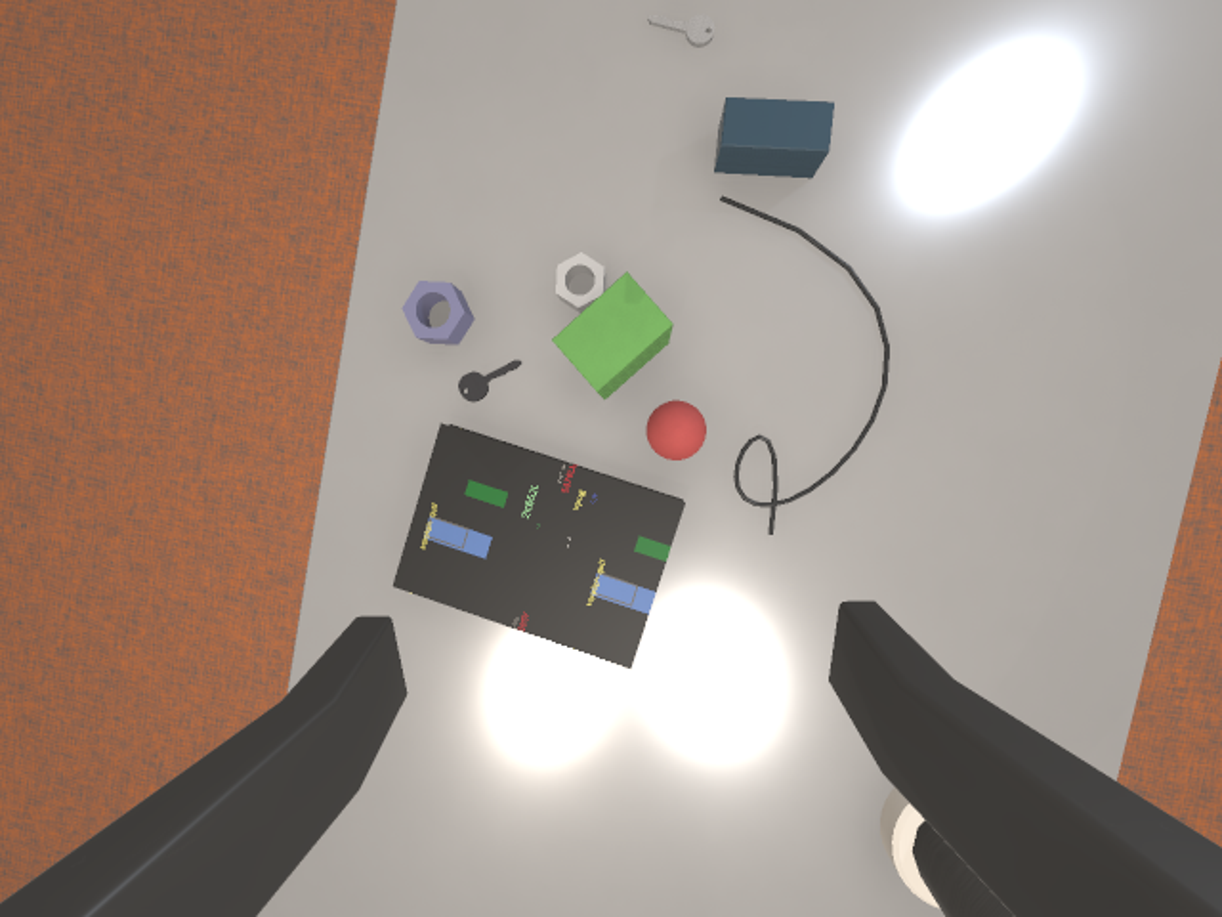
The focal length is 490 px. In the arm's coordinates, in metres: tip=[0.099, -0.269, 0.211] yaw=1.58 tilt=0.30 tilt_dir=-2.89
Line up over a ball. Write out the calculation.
Ball: pixel (676, 430)
Spot straight below the gripper: (637, 505)
Offset right in the image ≈ 0.027 m
Offset up in the image ≈ 0.050 m
Image right, in the arm's axes = (cos(yaw), sin(yaw)) = (cos(1.58), sin(1.58)) = (-0.009, 1.000)
Image up, in the arm's axes = (-sin(yaw), cos(yaw)) = (-1.000, -0.009)
Move = offset right * image right + offset up * image up = 0.027 * (-0.009, 1.000) + 0.050 * (-1.000, -0.009) = (-0.050, 0.027) m
Goal = tip + move = (0.099, -0.269) + (-0.050, 0.027) = (0.049, -0.242) m
Distance to move = sqrt((-0.050)^2 + 0.027^2) = 0.057 m
Lined up already (within 0.02 m)? 0.057 >= 0.02, so no
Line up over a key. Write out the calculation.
Key: pixel (482, 383)
Spot straight below the gripper: (637, 505)
Offset right in the image ≈ -0.109 m
Offset up in the image ≈ 0.089 m
Image right, in the arm's axes = (cos(yaw), sin(yaw)) = (cos(1.58), sin(1.58)) = (-0.009, 1.000)
Image up, in the arm's axes = (-sin(yaw), cos(yaw)) = (-1.000, -0.009)
Move = offset right * image right + offset up * image up = -0.109 * (-0.009, 1.000) + 0.089 * (-1.000, -0.009) = (-0.088, -0.110) m
Goal = tip + move = (0.099, -0.269) + (-0.088, -0.110) = (0.011, -0.379) m
Distance to move = sqrt((-0.088)^2 + (-0.110)^2) = 0.141 m
Lined up already (within 0.02 m)? 0.141 >= 0.02, so no
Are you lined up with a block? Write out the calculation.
Block: pixel (615, 335)
Spot straight below the gripper: (637, 505)
Offset right in the image ≈ -0.008 m
Offset up in the image ≈ 0.107 m
Image right, in the arm's axes = (cos(yaw), sin(yaw)) = (cos(1.58), sin(1.58)) = (-0.009, 1.000)
Image up, in the arm's axes = (-sin(yaw), cos(yaw)) = (-1.000, -0.009)
Move = offset right * image right + offset up * image up = -0.008 * (-0.009, 1.000) + 0.107 * (-1.000, -0.009) = (-0.107, -0.009) m
Goal = tip + move = (0.099, -0.269) + (-0.107, -0.009) = (-0.008, -0.278) m
Distance to move = sqrt((-0.107)^2 + (-0.009)^2) = 0.107 m
Lined up (within 0.02 m)? 0.107 >= 0.02, so no
